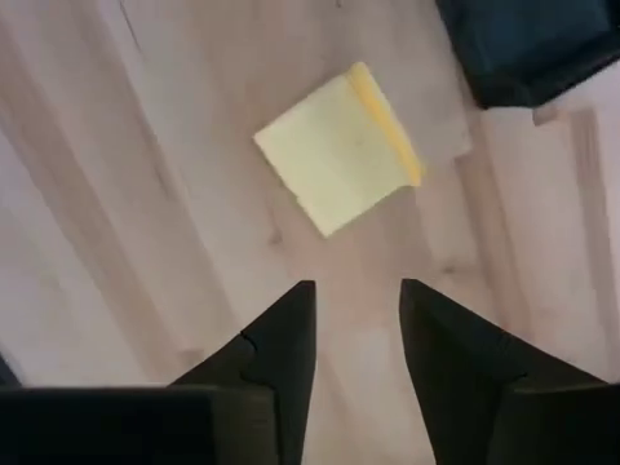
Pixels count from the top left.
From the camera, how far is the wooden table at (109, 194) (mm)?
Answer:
The wooden table at (109, 194) sits about 238 mm away.
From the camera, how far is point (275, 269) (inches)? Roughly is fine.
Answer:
10 in from the camera.
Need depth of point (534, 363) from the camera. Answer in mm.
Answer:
Approximately 62 mm.
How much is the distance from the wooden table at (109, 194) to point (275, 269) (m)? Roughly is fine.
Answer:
Roughly 0.10 m in a straight line.
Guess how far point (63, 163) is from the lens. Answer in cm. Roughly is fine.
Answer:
It's 23 cm away.
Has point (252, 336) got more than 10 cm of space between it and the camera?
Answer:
no
